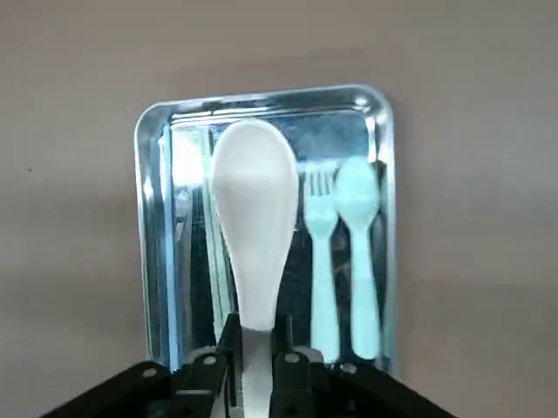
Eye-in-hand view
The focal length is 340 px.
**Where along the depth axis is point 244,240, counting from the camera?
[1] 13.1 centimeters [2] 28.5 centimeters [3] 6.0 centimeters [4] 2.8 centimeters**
1

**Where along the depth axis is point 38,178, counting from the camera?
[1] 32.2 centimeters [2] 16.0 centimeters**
1

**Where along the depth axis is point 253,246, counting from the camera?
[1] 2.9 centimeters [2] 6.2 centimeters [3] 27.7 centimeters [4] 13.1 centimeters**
4

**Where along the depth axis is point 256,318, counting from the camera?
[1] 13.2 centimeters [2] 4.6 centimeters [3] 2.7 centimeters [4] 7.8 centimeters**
1

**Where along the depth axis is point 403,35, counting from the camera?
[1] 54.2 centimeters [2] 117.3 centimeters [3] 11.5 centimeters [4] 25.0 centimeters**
4

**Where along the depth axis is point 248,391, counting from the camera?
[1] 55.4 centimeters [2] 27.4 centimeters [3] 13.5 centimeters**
3

